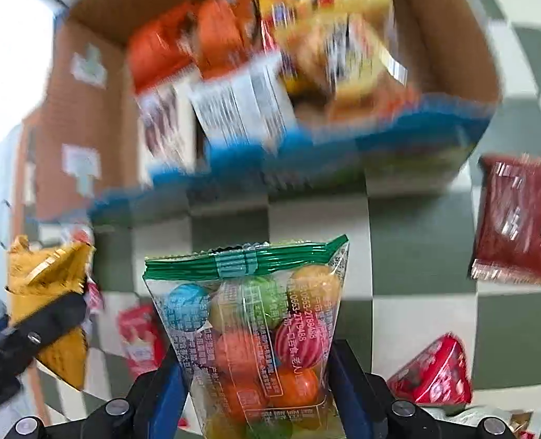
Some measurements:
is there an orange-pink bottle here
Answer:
no
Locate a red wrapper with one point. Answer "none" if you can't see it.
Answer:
(434, 373)
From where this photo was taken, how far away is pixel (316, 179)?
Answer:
Roughly 0.236 m.
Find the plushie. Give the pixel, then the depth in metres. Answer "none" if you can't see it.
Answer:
none
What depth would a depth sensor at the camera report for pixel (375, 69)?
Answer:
About 0.165 m from the camera.
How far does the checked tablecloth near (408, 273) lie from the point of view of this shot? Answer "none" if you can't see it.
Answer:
Approximately 0.225 m.
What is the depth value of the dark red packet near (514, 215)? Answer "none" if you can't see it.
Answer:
It's roughly 0.190 m from the lens.
